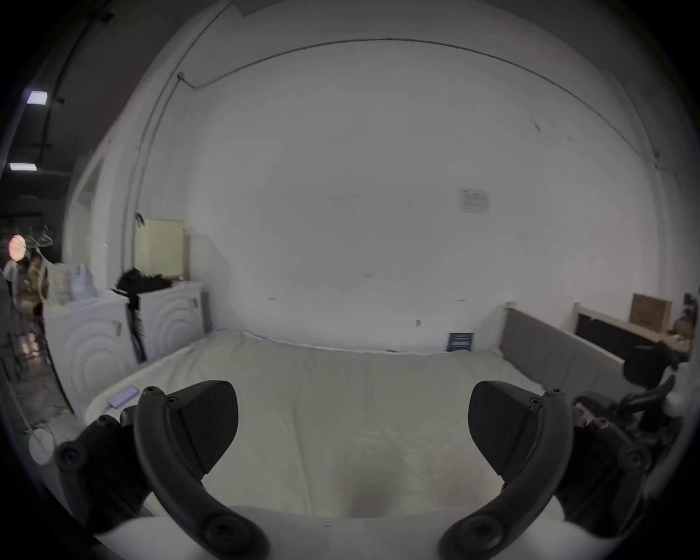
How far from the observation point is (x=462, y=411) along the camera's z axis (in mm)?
623

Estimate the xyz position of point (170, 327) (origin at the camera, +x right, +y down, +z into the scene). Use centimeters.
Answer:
(-117.4, 30.2, 99.9)

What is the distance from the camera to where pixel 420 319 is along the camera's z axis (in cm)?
125.5

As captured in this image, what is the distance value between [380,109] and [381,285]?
4.072ft

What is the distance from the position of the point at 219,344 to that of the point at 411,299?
3.998ft

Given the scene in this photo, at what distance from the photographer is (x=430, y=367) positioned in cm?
100.9

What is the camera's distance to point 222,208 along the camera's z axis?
4.475 ft

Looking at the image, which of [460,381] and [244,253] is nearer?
[460,381]

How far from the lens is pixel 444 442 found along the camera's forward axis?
1.621ft

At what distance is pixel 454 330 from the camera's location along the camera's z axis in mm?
1231

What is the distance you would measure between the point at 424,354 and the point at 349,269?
2.300 ft

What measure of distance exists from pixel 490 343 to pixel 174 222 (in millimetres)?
2473

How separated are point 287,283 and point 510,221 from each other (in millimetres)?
1577

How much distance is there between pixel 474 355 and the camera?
1101mm

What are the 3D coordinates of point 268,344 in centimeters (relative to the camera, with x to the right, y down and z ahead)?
(-50.1, 39.3, 117.9)

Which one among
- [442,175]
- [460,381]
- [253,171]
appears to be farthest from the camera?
[253,171]

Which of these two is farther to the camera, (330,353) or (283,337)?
(283,337)

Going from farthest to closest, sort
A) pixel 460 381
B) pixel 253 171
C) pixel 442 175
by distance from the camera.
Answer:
pixel 253 171
pixel 442 175
pixel 460 381

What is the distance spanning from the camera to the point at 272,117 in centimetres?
122.5

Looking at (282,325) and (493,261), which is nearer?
(493,261)

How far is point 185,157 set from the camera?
137.9 centimetres

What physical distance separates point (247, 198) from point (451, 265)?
1.474 meters

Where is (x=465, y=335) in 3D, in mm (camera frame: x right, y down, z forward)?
(762, 362, 1220)
